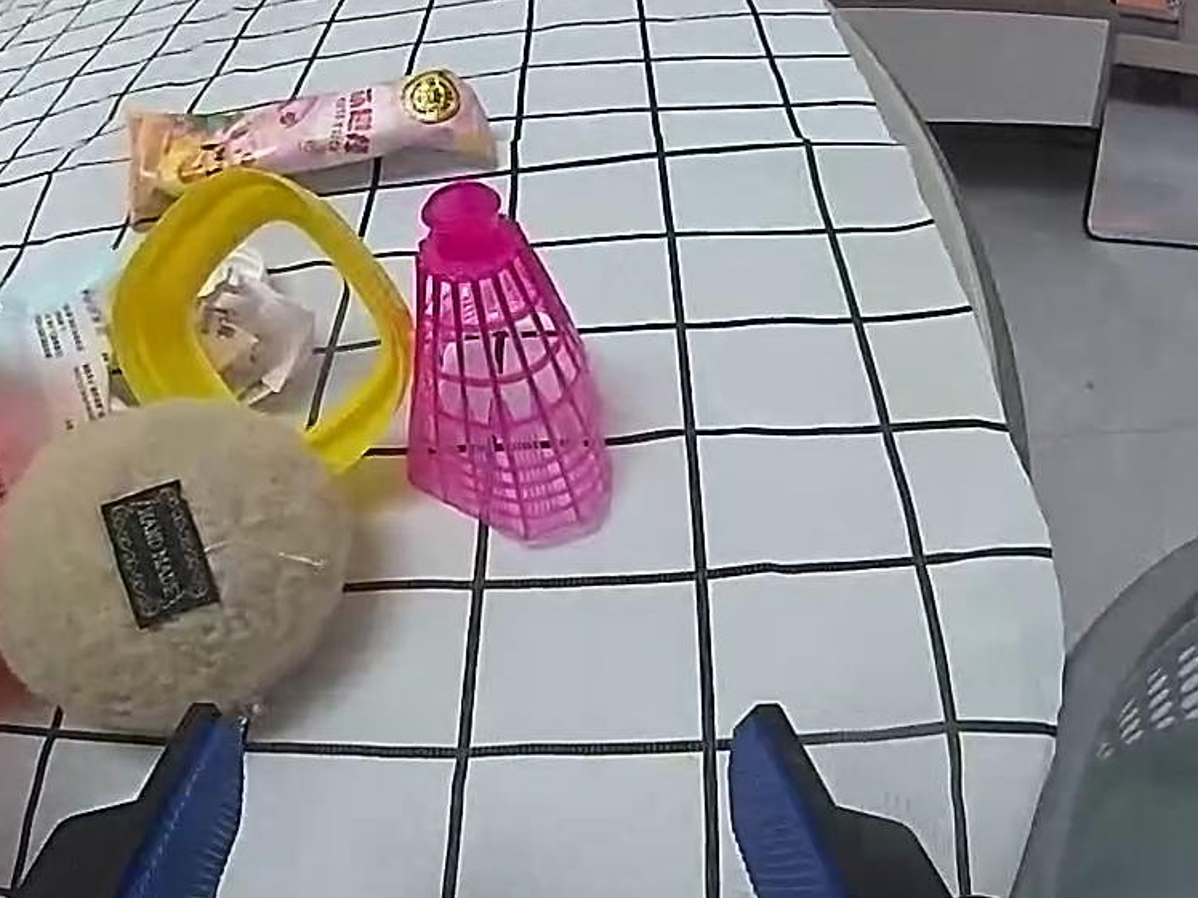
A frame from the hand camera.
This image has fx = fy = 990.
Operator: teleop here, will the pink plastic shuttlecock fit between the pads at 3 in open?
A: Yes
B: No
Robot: A: Yes
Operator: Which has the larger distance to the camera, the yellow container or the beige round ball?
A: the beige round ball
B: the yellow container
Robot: B: the yellow container
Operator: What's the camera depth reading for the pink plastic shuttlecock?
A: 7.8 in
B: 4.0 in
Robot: A: 7.8 in
